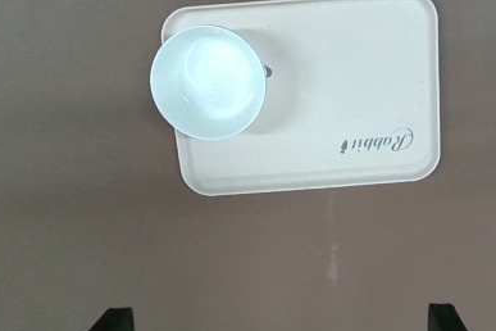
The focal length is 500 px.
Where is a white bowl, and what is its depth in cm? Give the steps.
Location: (206, 77)
Endpoints: (150, 82), (264, 82)
Span in pixels = 264 - 150 = 114 px
True span ≈ 11.6 cm
Depth = focal length · true span / span in pixels = 500 · 11.6 / 114 = 50.9 cm
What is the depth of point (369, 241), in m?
0.620
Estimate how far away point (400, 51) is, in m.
0.563
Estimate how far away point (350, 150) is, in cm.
59.0
